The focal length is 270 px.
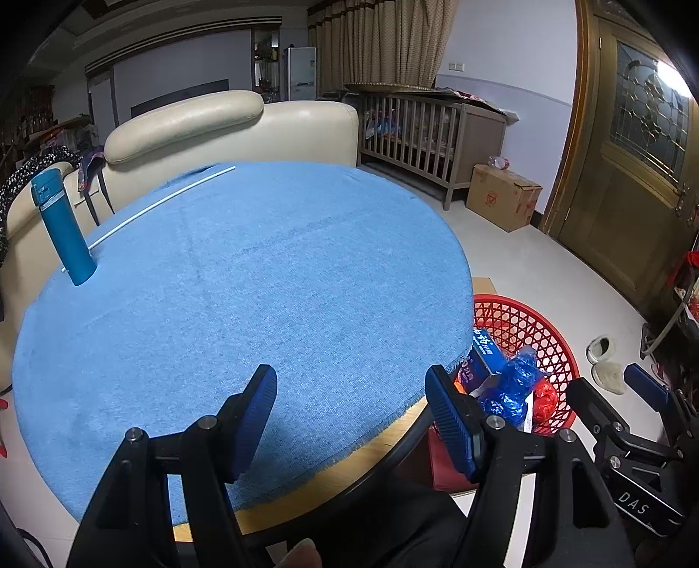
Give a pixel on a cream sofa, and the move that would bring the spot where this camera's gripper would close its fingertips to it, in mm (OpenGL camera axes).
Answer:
(227, 126), offset (-353, 539, -474)

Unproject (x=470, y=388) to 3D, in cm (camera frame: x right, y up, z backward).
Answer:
(17.6, -12.9, -34.5)

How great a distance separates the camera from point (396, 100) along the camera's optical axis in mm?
1752

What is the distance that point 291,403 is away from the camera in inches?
8.00

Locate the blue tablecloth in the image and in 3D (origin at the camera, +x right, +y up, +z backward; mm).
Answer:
(245, 279), at (-128, 24, -313)

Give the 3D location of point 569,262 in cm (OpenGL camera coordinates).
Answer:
(165.1, 27.5, -150.1)

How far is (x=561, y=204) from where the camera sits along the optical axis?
1.553 metres

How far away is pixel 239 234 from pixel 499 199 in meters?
1.902

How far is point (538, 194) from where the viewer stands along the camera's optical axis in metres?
1.653

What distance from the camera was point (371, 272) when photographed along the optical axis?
327 millimetres

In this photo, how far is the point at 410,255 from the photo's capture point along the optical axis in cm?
35.7

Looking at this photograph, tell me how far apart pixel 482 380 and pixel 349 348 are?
21.2 cm

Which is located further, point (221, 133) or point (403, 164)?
point (403, 164)

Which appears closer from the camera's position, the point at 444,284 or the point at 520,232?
the point at 444,284

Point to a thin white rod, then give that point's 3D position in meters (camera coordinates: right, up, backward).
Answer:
(161, 202), at (-0.472, 0.246, -0.524)

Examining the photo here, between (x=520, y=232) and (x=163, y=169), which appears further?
(x=520, y=232)

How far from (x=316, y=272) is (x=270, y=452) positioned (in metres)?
0.213

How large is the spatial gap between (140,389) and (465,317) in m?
0.351

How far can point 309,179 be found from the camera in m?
0.573

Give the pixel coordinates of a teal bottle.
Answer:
(60, 227)

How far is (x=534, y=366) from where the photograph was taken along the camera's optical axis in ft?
0.884
